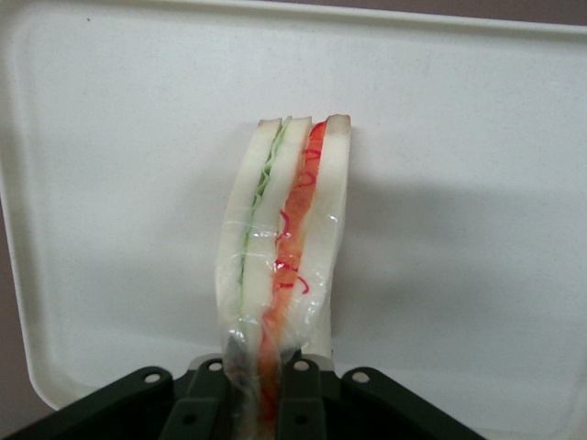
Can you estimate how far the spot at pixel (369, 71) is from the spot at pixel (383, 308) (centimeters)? 13.8 centimetres
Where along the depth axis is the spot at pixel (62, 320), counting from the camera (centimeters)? 23.9 centimetres
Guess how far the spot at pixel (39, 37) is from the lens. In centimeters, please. 19.0 centimetres
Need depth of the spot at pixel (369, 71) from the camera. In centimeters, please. 18.5 centimetres
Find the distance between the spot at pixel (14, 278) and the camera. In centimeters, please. 23.4 centimetres
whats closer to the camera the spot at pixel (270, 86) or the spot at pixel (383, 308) The spot at pixel (270, 86)
